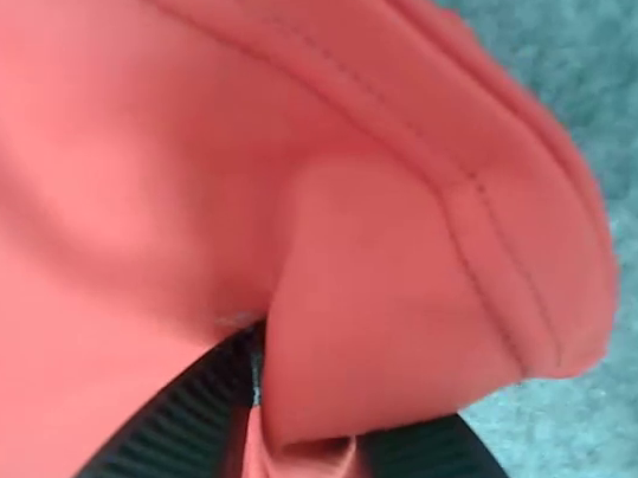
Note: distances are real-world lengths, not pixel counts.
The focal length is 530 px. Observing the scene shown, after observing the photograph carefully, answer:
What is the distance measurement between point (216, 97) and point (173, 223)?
0.029m

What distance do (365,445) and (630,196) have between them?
70 millimetres

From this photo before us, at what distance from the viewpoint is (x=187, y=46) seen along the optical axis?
0.296 ft

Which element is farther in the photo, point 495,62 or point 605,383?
point 605,383

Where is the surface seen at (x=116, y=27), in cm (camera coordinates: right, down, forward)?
(-3.3, -3.4, 8.9)

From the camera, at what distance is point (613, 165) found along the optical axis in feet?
0.327

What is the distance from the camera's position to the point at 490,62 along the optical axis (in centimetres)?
8.8

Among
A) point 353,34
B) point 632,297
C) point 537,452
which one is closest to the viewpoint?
point 353,34

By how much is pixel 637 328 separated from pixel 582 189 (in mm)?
44

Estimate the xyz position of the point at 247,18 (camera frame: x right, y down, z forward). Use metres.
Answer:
(-0.011, -0.034, 0.085)

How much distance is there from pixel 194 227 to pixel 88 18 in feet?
0.135

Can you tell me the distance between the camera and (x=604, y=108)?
9.5 centimetres

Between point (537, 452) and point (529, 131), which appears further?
point (537, 452)

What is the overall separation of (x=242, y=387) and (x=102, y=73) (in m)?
0.065

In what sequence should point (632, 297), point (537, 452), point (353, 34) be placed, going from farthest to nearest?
point (537, 452)
point (632, 297)
point (353, 34)

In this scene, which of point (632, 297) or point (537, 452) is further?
point (537, 452)

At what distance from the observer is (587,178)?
0.317 ft

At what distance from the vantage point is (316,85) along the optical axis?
0.090 metres

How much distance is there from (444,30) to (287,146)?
1.32 inches

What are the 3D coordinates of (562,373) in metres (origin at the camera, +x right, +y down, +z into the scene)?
(0.056, 0.031, 0.121)

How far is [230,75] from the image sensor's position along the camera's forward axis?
0.093 m

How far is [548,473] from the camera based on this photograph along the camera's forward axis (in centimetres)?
14.2

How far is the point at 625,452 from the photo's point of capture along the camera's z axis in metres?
0.138
